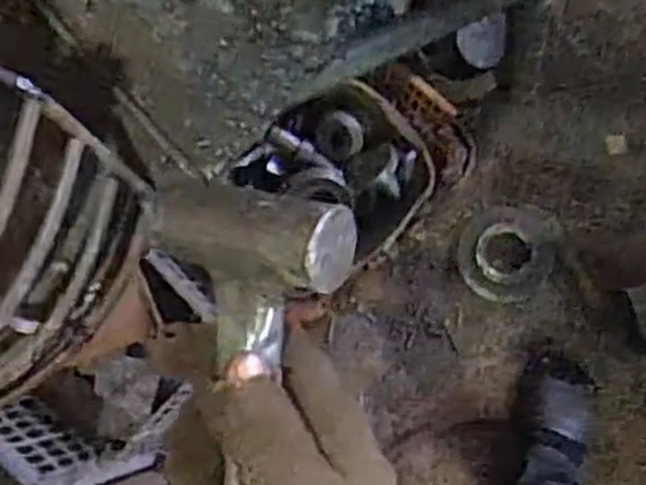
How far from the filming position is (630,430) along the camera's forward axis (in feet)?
3.629

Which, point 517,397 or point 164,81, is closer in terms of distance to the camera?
point 164,81

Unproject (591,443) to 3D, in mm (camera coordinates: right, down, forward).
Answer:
(385, 288, 1121)

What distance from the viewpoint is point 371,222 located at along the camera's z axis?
1.052 m

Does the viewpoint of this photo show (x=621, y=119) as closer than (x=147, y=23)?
No

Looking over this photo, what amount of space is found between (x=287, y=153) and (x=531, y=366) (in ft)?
1.506

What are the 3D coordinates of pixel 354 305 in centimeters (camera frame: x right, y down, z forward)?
(4.8, 9.4, 120.5)

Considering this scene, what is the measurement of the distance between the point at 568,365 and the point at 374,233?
34.7 centimetres

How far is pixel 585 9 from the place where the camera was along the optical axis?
1156 millimetres

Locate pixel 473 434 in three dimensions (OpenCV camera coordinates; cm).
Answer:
(22.0, 28.0, 116.4)

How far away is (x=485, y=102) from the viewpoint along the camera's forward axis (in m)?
1.157

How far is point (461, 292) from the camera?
3.868 ft

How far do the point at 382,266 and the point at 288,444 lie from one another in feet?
2.993

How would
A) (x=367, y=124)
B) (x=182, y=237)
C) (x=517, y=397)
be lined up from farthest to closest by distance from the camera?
1. (x=517, y=397)
2. (x=367, y=124)
3. (x=182, y=237)

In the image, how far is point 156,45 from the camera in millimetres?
348

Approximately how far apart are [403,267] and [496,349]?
18.0 centimetres

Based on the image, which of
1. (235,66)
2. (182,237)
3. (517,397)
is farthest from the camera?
(517,397)

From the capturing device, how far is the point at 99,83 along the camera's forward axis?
1.154 ft

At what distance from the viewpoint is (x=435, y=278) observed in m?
1.189

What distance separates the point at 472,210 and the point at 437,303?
0.144 meters

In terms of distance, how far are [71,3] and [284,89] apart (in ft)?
0.316

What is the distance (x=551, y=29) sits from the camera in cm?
115.9

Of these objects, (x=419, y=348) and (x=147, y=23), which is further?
(x=419, y=348)
